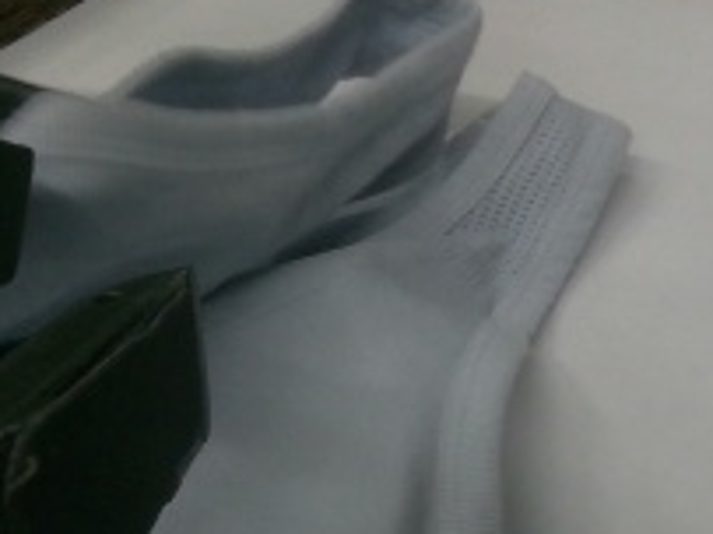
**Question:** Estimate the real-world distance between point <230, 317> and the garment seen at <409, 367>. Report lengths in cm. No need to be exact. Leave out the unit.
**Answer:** 6

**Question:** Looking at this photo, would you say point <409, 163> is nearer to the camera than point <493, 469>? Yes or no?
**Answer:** No

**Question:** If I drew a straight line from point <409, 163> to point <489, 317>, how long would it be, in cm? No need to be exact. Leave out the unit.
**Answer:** 6

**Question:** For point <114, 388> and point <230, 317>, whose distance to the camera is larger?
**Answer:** point <230, 317>

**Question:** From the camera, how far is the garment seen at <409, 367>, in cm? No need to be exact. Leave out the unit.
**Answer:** 21

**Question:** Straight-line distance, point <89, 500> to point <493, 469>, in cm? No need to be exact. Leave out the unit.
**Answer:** 14

